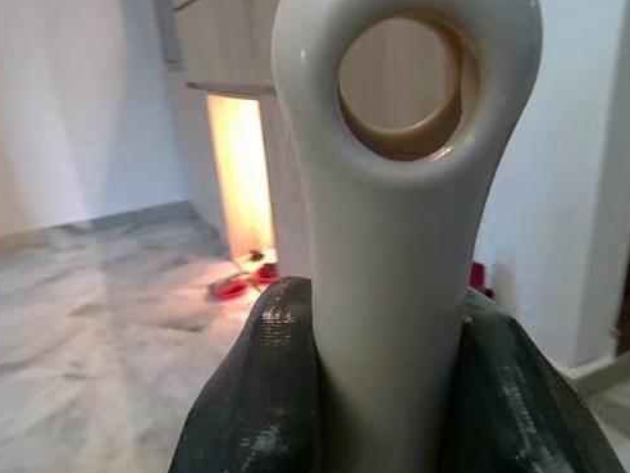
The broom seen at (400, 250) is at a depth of 6.1 centimeters.
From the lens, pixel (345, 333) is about 6.7 centimeters away.
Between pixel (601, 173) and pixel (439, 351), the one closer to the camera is pixel (439, 351).
